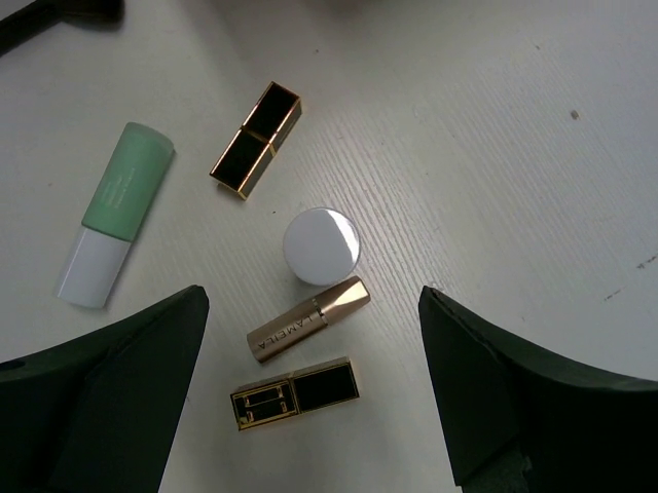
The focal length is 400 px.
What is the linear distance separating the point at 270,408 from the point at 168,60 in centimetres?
24.7

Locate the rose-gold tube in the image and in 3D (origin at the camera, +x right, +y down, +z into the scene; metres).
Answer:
(306, 319), at (-0.014, 0.041, 0.245)

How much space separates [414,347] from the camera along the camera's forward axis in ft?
0.856

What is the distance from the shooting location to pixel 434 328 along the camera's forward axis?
0.436 feet

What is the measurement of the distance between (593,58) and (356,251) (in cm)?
26.4

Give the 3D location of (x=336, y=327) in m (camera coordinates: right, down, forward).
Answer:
(0.005, 0.048, 0.262)

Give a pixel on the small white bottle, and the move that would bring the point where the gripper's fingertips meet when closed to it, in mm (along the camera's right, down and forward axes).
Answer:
(321,245), offset (3, -19, 3)

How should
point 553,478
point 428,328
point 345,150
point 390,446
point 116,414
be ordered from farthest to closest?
point 345,150, point 390,446, point 428,328, point 116,414, point 553,478

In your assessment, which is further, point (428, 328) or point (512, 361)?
point (428, 328)

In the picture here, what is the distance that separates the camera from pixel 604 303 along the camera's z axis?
265mm

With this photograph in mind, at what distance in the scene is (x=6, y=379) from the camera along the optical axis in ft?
0.204

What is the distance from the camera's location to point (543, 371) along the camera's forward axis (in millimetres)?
75

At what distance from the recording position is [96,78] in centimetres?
28.2

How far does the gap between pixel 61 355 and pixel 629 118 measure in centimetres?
35.3

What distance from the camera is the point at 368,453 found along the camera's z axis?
253 mm

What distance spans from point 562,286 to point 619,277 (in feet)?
0.129

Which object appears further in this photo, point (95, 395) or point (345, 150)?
point (345, 150)

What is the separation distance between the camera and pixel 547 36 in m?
0.288

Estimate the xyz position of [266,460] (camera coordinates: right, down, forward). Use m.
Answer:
(-0.039, 0.131, 0.252)
